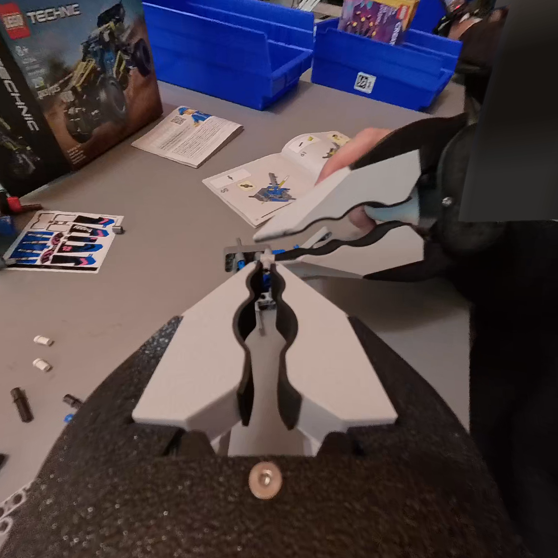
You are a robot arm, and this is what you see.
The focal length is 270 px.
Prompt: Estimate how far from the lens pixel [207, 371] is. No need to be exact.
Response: 7 centimeters

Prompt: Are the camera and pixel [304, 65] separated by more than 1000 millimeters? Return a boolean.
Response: false

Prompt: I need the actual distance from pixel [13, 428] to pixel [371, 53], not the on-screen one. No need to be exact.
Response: 79 centimeters

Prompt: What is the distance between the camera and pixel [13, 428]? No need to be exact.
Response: 15 centimeters

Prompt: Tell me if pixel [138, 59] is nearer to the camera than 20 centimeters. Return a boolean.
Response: false

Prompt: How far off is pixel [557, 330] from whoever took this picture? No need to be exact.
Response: 21 centimeters

